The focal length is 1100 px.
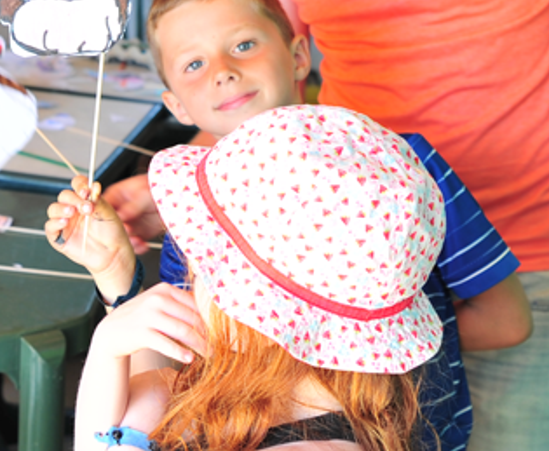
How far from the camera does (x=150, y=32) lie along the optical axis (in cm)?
139

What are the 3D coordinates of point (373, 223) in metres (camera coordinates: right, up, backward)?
(0.08, 0.00, -0.93)

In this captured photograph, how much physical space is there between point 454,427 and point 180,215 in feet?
1.48

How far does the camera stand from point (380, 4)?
156 cm

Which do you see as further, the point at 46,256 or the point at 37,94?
the point at 37,94

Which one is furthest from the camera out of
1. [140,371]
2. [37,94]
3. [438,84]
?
[37,94]

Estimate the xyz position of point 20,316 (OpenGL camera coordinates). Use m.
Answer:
(-0.36, -0.13, -1.53)

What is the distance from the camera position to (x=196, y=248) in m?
1.01

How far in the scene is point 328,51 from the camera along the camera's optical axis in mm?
1668

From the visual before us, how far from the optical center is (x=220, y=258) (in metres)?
0.99

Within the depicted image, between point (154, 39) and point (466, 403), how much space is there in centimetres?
58

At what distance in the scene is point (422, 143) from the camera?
131 centimetres

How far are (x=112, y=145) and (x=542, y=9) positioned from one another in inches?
39.1

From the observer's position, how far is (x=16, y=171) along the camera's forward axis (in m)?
2.03

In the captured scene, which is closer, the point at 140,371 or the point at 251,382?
the point at 251,382

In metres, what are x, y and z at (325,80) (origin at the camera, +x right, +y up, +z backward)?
(0.08, 0.23, -1.75)

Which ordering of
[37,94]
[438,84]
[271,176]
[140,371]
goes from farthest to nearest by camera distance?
[37,94]
[438,84]
[140,371]
[271,176]

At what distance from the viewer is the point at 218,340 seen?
1005mm

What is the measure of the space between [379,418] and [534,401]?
654 millimetres

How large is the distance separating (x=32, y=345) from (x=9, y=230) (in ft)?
1.29

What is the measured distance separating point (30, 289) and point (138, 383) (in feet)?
1.72

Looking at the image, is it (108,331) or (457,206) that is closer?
(108,331)

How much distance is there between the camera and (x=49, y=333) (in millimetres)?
1493
